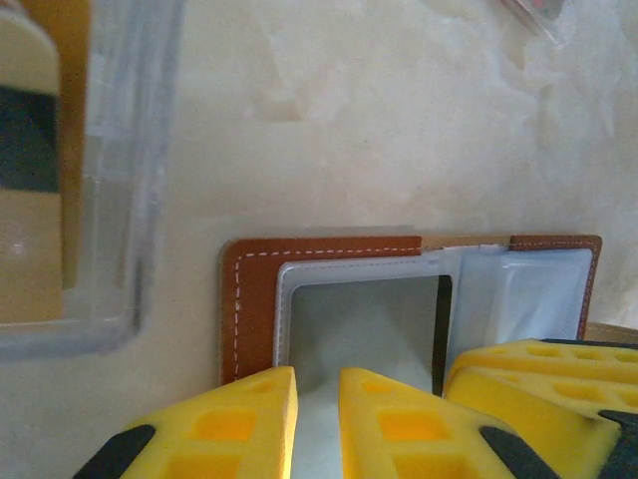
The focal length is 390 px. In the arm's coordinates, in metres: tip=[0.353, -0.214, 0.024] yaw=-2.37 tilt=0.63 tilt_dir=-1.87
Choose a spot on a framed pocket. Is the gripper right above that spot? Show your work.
Framed pocket: pixel (364, 324)
Where the gripper would land: (305, 377)
Error right in the picture ~ 0.018 m
Error up in the picture ~ 0.011 m
Picture right, in the arm's axes = (cos(yaw), sin(yaw)) = (cos(-2.37), sin(-2.37)) = (-0.717, -0.697)
Picture up, in the arm's axes = (-sin(yaw), cos(yaw)) = (0.697, -0.717)
Move = error right * picture right + error up * picture up = 0.018 * (-0.717, -0.697) + 0.011 * (0.697, -0.717) = (-0.005, -0.020) m
Goal = tip + move = (0.353, -0.214) + (-0.005, -0.020) = (0.348, -0.234) m
Length of the move = sqrt((-0.005)**2 + (-0.020)**2) = 0.021 m
Lined up (within 0.02 m)? 0.021 >= 0.02, so no
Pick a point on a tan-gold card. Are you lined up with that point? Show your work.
Tan-gold card: pixel (40, 170)
Where the gripper would land: (305, 377)
Error right in the picture ~ -0.050 m
Error up in the picture ~ 0.050 m
Picture right, in the arm's axes = (cos(yaw), sin(yaw)) = (cos(-2.37), sin(-2.37)) = (-0.717, -0.697)
Picture up, in the arm's axes = (-sin(yaw), cos(yaw)) = (0.697, -0.717)
Move = error right * picture right + error up * picture up = -0.050 * (-0.717, -0.697) + 0.050 * (0.697, -0.717) = (0.071, -0.001) m
Goal = tip + move = (0.353, -0.214) + (0.071, -0.001) = (0.424, -0.215) m
Length of the move = sqrt(0.071**2 + (-0.001)**2) = 0.071 m
Lined up (within 0.02 m)? 0.071 >= 0.02, so no
